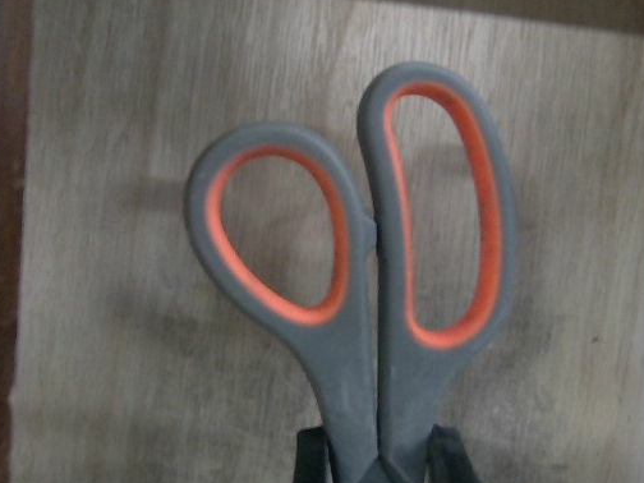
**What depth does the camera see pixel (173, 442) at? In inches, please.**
Approximately 7.1 in.

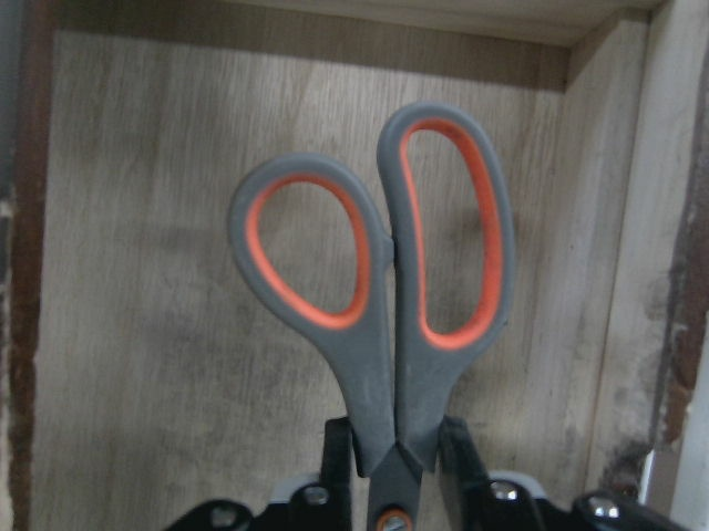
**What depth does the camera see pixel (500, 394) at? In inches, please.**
Approximately 7.9 in.

